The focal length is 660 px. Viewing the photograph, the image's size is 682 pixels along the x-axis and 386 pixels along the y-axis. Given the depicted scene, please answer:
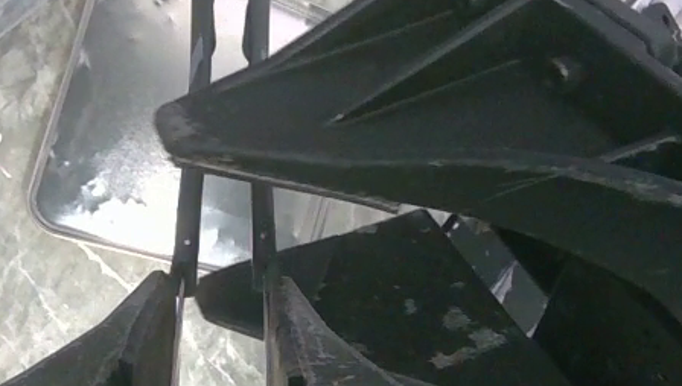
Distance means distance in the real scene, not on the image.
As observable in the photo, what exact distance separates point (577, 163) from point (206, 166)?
69 mm

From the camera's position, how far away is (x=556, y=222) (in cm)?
11.9

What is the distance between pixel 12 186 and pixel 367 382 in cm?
32.2

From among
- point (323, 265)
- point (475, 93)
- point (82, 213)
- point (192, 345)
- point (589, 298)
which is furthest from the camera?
point (192, 345)

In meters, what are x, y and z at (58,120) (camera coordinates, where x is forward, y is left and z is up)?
(0.358, 0.161, 0.041)

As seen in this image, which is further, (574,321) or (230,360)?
(230,360)

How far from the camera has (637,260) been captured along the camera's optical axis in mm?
117

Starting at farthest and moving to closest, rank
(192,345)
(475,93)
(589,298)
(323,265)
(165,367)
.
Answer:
1. (192,345)
2. (323,265)
3. (589,298)
4. (475,93)
5. (165,367)

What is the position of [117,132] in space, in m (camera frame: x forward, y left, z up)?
(0.376, 0.132, 0.036)

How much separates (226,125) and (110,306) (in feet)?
0.914

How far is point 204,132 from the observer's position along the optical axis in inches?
5.30

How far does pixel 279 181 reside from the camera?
133 millimetres

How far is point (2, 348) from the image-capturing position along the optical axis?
34.6 cm

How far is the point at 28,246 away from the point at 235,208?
126mm

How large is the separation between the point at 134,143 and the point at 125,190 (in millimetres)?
29

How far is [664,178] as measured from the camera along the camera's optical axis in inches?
4.35

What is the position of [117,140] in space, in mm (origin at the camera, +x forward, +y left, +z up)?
(376, 132, 31)

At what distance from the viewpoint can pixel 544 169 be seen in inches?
4.50

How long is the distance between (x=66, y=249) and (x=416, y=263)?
0.248 metres

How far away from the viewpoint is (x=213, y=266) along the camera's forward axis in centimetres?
40.6

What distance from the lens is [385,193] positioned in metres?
0.128

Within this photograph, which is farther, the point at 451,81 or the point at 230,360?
the point at 230,360

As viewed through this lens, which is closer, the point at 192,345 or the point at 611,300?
the point at 611,300
